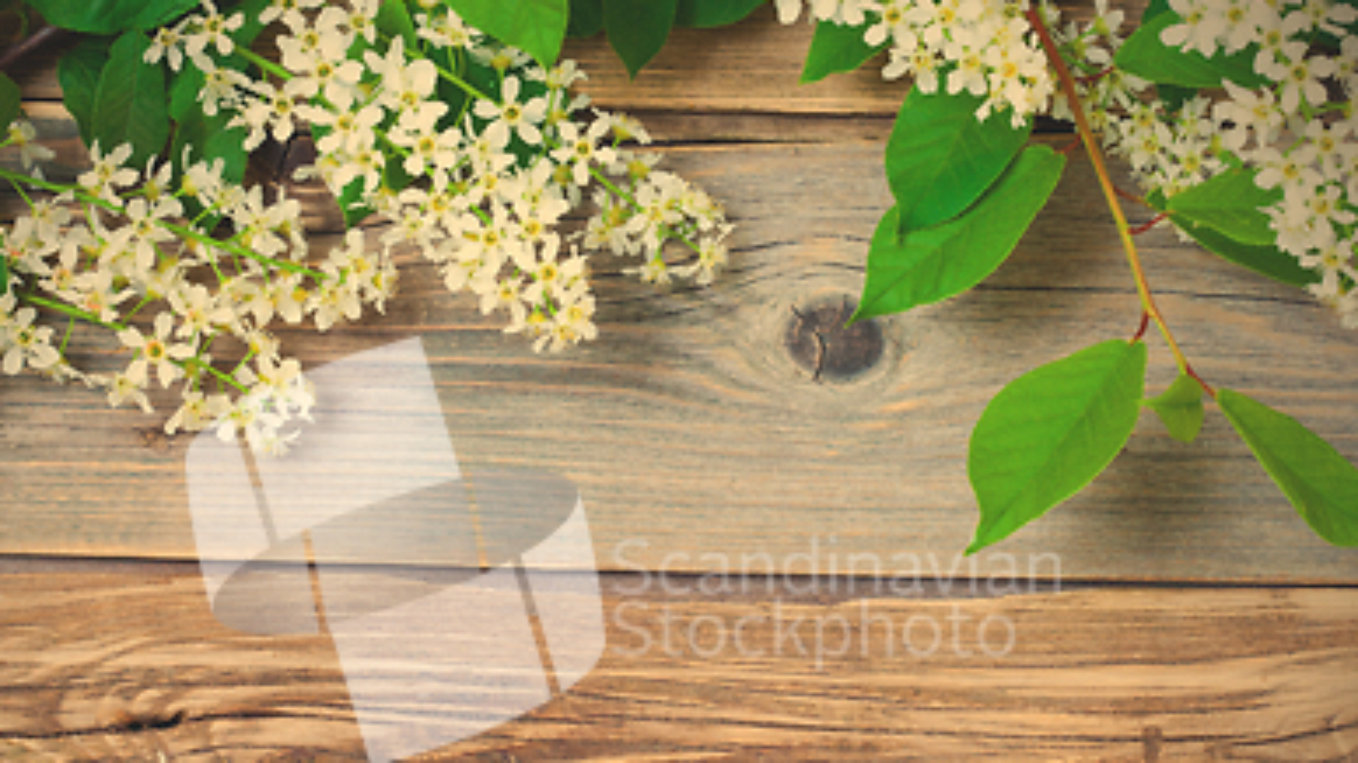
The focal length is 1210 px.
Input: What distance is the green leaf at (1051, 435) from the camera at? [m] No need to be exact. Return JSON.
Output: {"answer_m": 0.26}
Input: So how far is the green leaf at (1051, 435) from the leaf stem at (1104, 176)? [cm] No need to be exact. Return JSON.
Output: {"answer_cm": 7}
